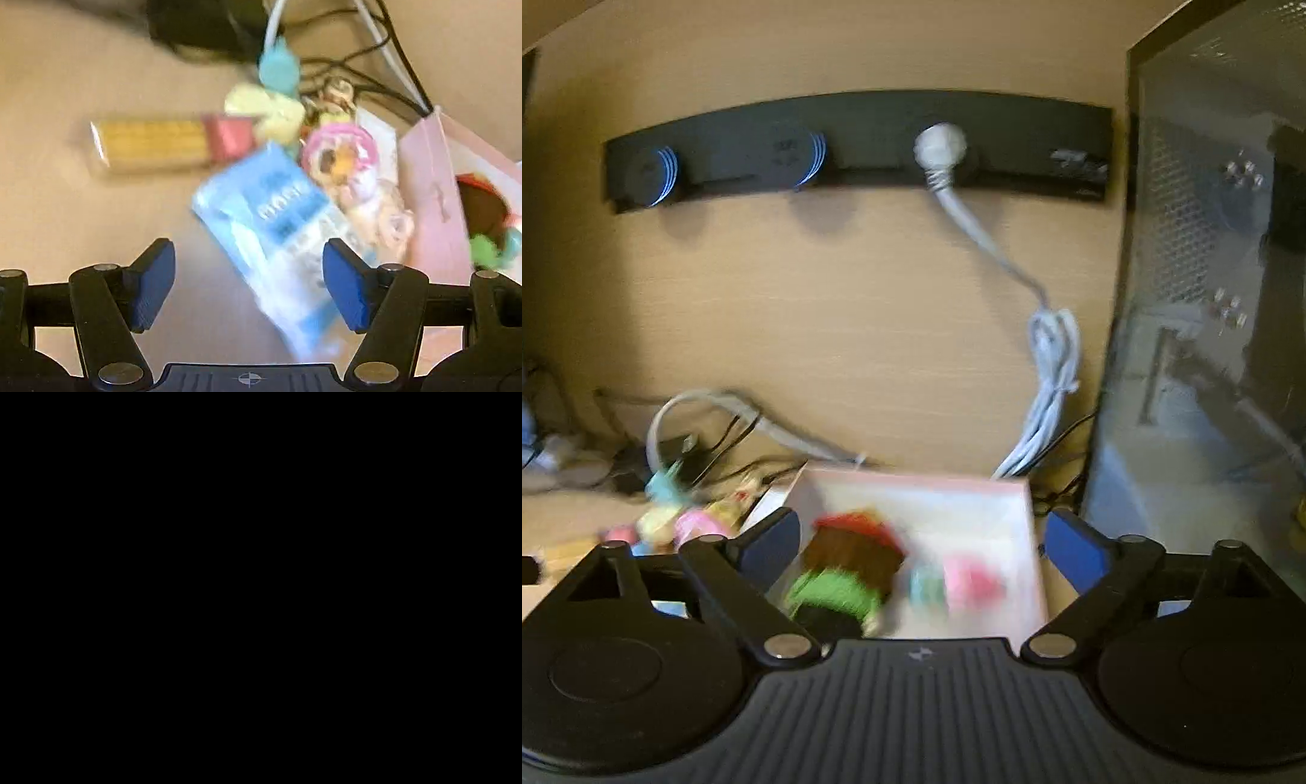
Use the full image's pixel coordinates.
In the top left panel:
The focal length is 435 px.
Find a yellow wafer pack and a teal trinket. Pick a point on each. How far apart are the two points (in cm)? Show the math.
Yellow wafer pack: pixel (166, 139), depth ≈ 23.7 cm
Teal trinket: pixel (279, 67), depth ≈ 30.7 cm
Gap across the image ≈ 8.5 cm
Depth gap = 30.7 - 23.7 = 7.0 cm
Total distance = √(gap across the image² + depth gap²) = √(8.5² + 7.0²) = 11.0 cm
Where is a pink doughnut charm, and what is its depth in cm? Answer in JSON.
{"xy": [337, 159], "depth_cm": 30.4}
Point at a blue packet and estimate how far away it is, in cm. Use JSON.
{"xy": [276, 218], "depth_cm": 23.2}
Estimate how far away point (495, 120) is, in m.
0.43
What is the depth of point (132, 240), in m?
0.22
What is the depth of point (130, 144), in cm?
22.3
